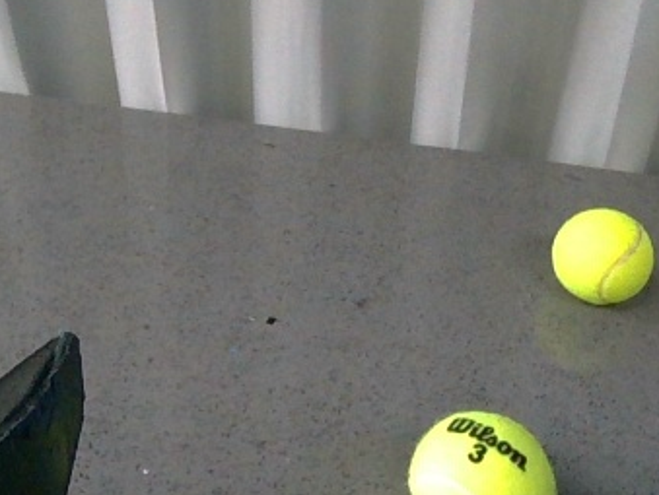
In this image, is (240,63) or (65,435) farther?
(240,63)

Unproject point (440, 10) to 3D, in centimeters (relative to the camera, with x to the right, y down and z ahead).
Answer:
(9.6, -20.6, 66.5)

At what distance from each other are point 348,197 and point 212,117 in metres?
0.202

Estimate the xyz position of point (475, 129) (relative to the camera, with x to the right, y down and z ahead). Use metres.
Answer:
(0.137, -0.112, 0.725)

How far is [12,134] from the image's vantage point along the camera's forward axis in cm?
73.2

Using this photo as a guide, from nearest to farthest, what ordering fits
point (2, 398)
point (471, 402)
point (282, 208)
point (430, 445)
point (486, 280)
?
1. point (2, 398)
2. point (430, 445)
3. point (471, 402)
4. point (486, 280)
5. point (282, 208)

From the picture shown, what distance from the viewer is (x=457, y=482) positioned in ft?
1.188

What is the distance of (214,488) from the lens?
1.349ft

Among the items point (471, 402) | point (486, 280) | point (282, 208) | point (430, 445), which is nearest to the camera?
point (430, 445)

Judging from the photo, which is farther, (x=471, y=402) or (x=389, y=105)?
(x=389, y=105)

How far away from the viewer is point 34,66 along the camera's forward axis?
79.0 centimetres

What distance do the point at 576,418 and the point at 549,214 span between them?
0.235 meters

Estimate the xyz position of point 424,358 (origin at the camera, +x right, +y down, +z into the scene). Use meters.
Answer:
(0.061, 0.070, 0.500)

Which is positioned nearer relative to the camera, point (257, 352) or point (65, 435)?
point (65, 435)

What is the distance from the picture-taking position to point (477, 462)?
36.4 cm

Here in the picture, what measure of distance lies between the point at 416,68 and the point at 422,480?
1.409ft

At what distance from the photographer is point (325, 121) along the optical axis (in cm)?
75.3

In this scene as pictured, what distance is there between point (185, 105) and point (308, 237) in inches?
9.98

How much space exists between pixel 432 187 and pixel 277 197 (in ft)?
0.452

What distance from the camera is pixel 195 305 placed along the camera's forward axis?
0.534 m

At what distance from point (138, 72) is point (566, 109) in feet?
1.351

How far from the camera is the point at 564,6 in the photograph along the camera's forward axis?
2.116 ft

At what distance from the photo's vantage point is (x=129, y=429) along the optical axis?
17.36 inches
